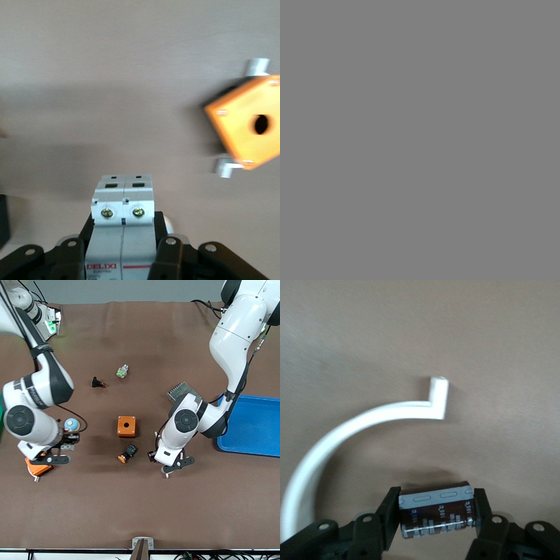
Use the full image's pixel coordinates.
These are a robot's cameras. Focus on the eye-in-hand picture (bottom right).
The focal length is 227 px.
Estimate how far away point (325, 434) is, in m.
0.150
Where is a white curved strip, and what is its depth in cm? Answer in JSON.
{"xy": [351, 432], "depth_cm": 12.7}
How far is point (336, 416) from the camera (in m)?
0.150
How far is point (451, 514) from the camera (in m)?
0.133
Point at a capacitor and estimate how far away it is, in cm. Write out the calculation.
Location: (436, 510)
Edge pixels: (400, 515), (474, 504)
Size in the image = sqrt((474 - 400)^2 + (515 - 504)^2) = 75 px
True size: about 4.4 cm
Distance = focal length * true size / size in the image = 227 * 4.4 / 75 = 13.3 cm
